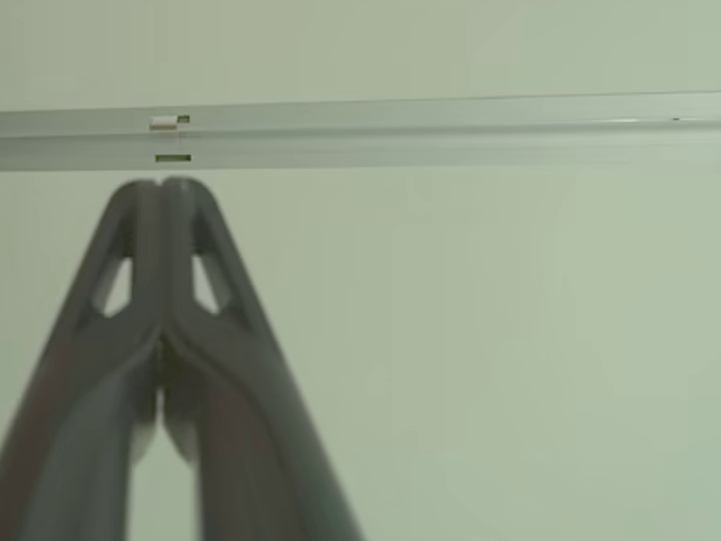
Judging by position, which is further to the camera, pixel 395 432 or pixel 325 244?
pixel 395 432

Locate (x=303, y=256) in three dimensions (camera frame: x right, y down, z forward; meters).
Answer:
(-0.059, -0.015, 0.918)

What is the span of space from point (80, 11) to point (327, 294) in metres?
0.419

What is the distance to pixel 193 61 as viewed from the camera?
74.3 cm

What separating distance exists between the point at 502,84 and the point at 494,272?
0.228m

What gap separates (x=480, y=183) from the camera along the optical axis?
0.900 metres

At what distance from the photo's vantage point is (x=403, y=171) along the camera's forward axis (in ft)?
2.869

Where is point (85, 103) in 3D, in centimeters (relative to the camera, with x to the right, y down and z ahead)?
(-24.9, -15.4, 74.8)

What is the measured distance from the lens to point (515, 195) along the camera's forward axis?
91.8 centimetres

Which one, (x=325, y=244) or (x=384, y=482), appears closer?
(x=325, y=244)

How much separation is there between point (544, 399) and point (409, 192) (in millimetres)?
361

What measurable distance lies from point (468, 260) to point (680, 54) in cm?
28.0

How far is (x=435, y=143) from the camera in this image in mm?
857

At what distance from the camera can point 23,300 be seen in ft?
2.917

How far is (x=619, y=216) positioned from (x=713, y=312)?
19.0cm

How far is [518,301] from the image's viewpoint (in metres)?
1.010

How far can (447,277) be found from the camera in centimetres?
97.1

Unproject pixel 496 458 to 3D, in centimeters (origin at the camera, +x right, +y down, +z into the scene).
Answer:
(16.1, 23.1, 117.5)

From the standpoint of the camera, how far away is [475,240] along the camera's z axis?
94.6 cm

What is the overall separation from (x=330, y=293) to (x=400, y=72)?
0.271m
